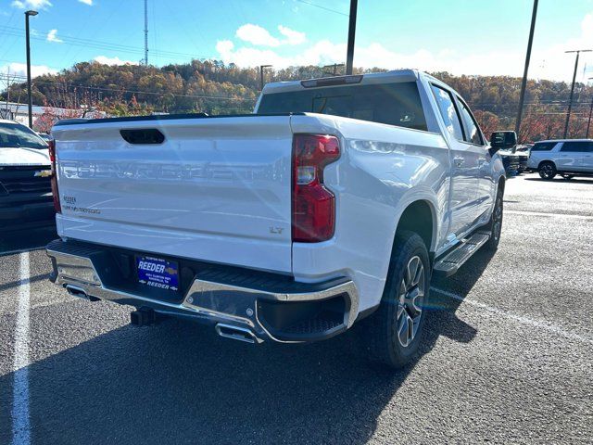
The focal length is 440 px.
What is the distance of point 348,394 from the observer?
2738 mm

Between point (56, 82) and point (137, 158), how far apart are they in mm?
61889

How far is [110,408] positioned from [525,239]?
22.8ft

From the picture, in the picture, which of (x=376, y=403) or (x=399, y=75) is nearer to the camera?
(x=376, y=403)

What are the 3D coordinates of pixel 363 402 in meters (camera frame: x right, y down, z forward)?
(0.41, 1.09, 2.65)

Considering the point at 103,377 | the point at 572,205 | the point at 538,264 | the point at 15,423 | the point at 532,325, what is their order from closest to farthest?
the point at 15,423 < the point at 103,377 < the point at 532,325 < the point at 538,264 < the point at 572,205

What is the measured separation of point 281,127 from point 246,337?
1.06 metres

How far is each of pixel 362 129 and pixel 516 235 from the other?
257 inches

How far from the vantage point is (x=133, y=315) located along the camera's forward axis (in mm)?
2691

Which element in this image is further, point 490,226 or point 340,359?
point 490,226

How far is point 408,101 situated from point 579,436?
2.75 metres

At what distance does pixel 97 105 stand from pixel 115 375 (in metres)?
52.6

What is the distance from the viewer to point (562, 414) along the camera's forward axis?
2.56 metres

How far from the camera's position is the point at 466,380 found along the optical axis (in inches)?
115

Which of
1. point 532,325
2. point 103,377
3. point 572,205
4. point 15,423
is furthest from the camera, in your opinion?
point 572,205

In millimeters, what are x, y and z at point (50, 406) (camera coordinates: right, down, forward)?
(-1461, 1092, 2604)

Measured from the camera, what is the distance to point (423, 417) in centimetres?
252

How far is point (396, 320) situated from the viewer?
110 inches

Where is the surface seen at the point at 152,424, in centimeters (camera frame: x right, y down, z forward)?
(-80, 112, 245)

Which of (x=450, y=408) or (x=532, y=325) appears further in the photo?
(x=532, y=325)

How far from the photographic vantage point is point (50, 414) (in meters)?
2.52

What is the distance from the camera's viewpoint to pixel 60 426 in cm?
242

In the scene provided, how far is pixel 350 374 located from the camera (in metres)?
2.97
